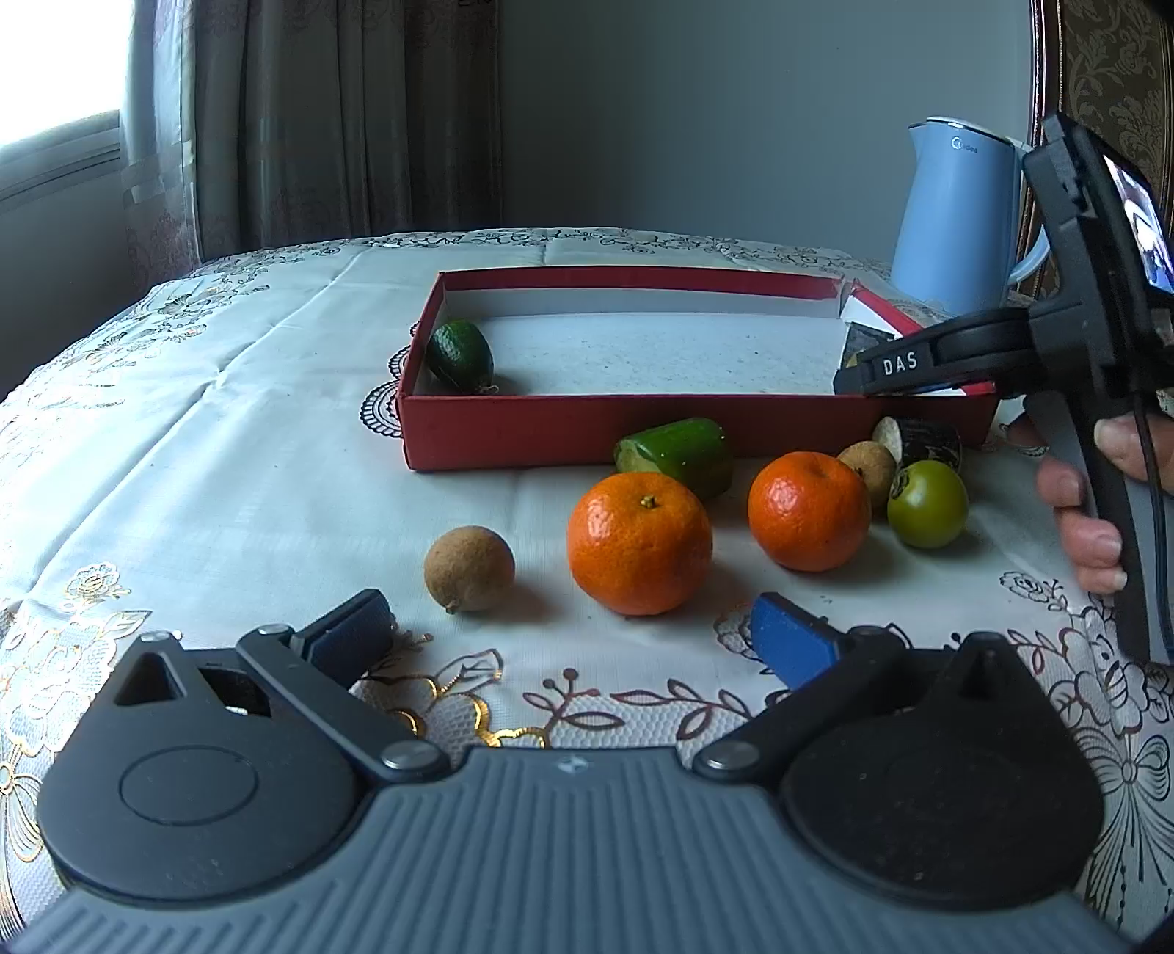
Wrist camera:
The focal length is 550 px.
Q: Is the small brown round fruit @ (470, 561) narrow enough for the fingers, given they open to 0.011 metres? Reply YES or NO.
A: NO.
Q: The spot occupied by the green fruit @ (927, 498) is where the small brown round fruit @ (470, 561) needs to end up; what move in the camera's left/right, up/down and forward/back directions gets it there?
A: Right by 0.161 metres / up by 0.015 metres / forward by 0.022 metres.
